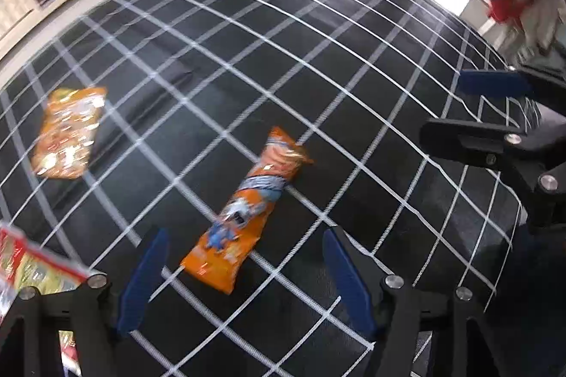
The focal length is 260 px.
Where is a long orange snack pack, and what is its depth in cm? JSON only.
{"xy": [251, 210], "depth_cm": 15.6}
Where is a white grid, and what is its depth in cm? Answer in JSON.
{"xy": [326, 64], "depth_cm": 22.7}
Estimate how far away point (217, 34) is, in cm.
24.3
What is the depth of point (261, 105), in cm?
20.9
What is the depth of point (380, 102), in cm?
21.1
